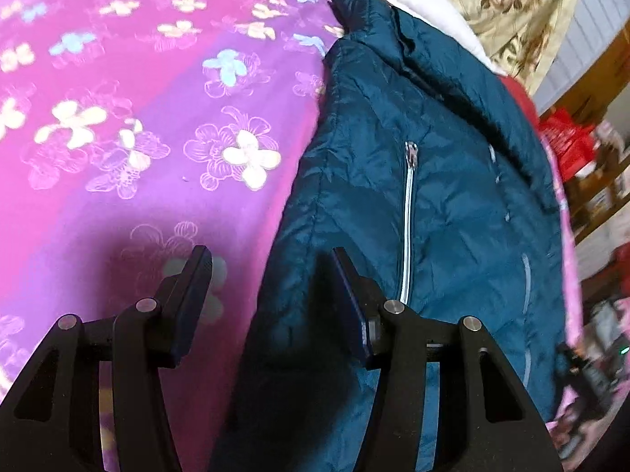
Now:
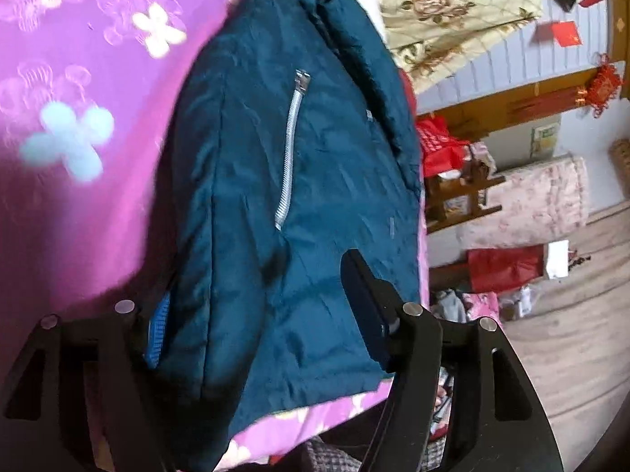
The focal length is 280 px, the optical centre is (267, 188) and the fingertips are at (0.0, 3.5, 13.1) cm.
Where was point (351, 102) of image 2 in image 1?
[468, 152]
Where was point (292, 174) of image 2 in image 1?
[411, 266]
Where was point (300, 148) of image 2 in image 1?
[420, 232]
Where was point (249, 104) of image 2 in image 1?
[349, 216]
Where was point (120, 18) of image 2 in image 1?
[211, 161]
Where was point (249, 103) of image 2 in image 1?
[350, 213]
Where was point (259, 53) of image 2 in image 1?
[356, 149]
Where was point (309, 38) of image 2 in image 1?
[407, 99]
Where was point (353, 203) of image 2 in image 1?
[482, 269]
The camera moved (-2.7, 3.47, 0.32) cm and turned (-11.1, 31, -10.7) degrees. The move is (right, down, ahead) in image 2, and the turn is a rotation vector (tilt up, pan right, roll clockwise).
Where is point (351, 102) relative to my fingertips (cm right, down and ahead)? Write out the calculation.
In image 1: (468, 152)
Lens distortion: too large to triangulate
Depth by eye ≈ 30.2 cm
Right of the camera ≈ 9.6 cm
Down from the camera ≈ -9.9 cm
From the fingertips = (right, down, depth) - fingertips = (9.6, -9.9, 30.2) - (0.0, 3.5, 13.1) = (9.6, -13.4, 17.1) cm
Between the fingers? no
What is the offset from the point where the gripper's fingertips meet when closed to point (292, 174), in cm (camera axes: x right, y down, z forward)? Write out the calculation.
In image 1: (411, 266)
Lens distortion: too large to triangulate
Depth by eye ≈ 17.7 cm
Right of the camera = (x - centre x) × depth / focal length = (292 - 267) × 17.7 / 280 = 1.6 cm
Down from the camera = (y - centre y) × depth / focal length = (174 - 188) × 17.7 / 280 = -0.9 cm
From the fingertips = (right, down, depth) - fingertips = (1.6, -0.9, 17.7) - (0.0, 3.5, 13.1) = (1.6, -4.4, 4.6) cm
Between the fingers? no
